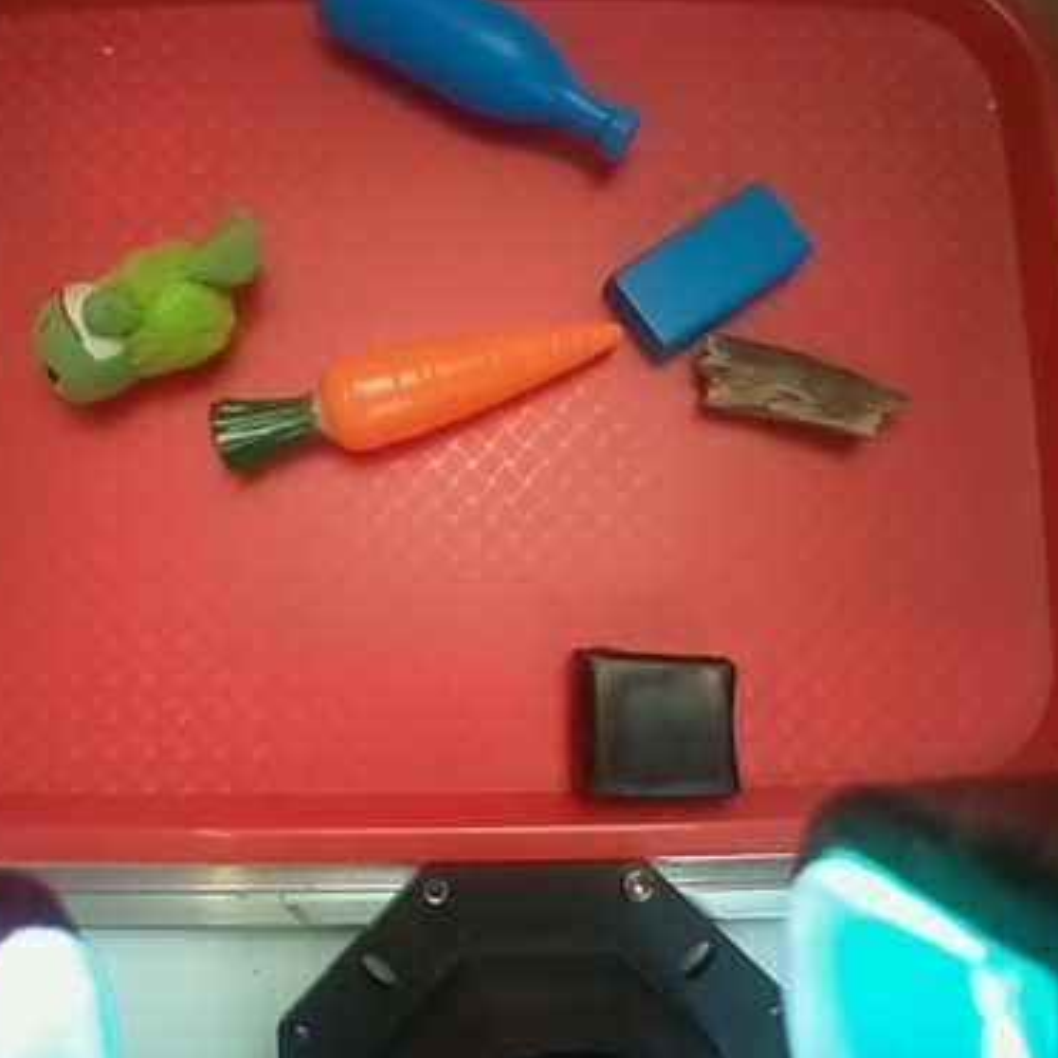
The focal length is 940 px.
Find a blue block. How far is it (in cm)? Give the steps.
Pixel: (706, 265)
Endpoints: (682, 230), (735, 308)
Size in pixels = √((735 - 682)² + (308 - 230)²) = 94 px
Actual size ≈ 3.0 cm
Depth = focal length × actual size / size in pixels = 940 × 3.0 / 94 = 30.0 cm
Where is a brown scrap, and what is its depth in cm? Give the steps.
Pixel: (797, 385)
Endpoints: (699, 367), (895, 414)
Size in pixels = √((895 - 699)² + (414 - 367)²) = 202 px
Actual size ≈ 6.3 cm
Depth = focal length × actual size / size in pixels = 940 × 6.3 / 202 = 29.3 cm
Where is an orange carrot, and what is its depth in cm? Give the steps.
Pixel: (422, 391)
Endpoints: (214, 442), (622, 340)
Size in pixels = √((622 - 214)² + (442 - 340)²) = 421 px
Actual size ≈ 12.7 cm
Depth = focal length × actual size / size in pixels = 940 × 12.7 / 421 = 28.4 cm
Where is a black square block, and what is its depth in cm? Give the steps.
Pixel: (661, 723)
Endpoints: (578, 723), (732, 723)
Size in pixels = 732 - 578 = 154 px
Actual size ≈ 4.4 cm
Depth = focal length × actual size / size in pixels = 940 × 4.4 / 154 = 26.9 cm
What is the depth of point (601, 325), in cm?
28.6
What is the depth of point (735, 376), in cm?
28.5
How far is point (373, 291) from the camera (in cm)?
29.7
